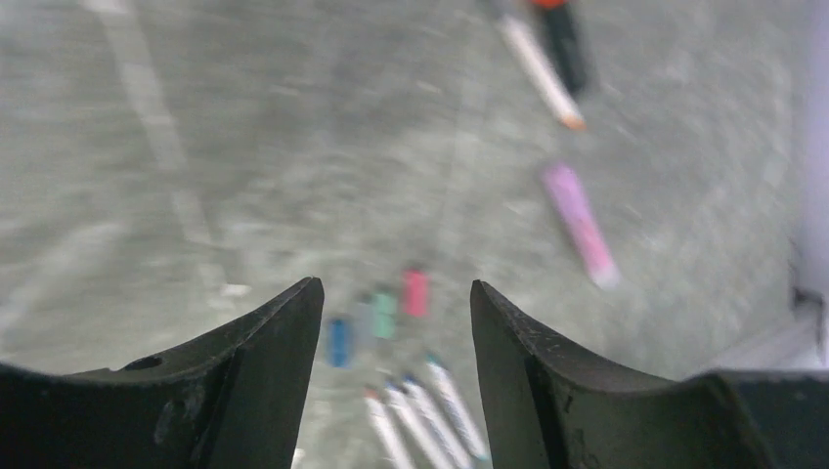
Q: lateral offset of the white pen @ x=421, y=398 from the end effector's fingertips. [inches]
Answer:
0.5 inches right, approximately.
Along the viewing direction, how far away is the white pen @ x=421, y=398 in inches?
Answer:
I'd say 12.4 inches.
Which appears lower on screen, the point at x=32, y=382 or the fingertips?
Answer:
In the frame, the point at x=32, y=382 appears lower than the fingertips.
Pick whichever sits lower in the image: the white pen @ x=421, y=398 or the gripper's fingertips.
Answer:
The white pen @ x=421, y=398 is lower in the image.
